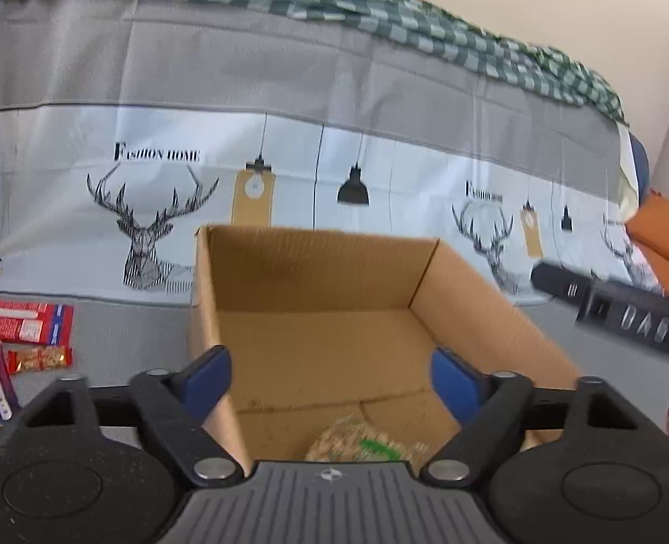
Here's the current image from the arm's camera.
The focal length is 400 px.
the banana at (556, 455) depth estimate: not in the image
distance camera to the cardboard box at (479, 306): 40.3 cm
